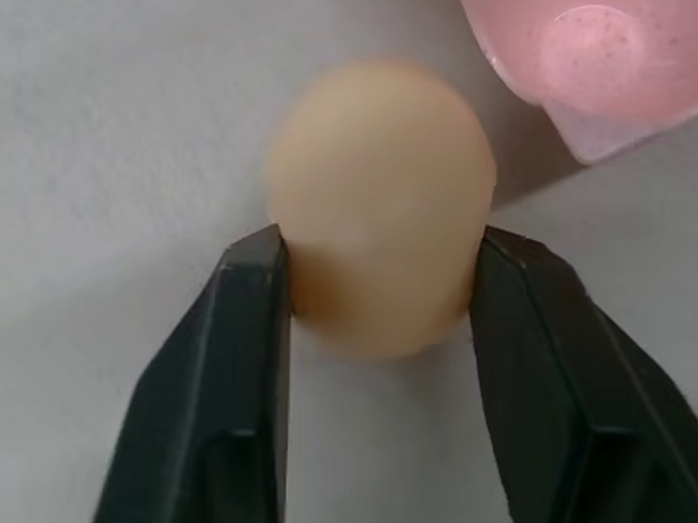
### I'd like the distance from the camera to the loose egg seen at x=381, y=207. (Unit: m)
0.09m

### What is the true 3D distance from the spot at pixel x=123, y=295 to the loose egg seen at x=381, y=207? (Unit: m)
0.05m

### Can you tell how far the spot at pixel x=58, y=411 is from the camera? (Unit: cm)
11cm

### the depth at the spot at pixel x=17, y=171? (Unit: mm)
126mm

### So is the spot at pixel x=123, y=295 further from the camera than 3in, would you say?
yes

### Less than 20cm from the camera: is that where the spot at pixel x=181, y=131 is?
yes

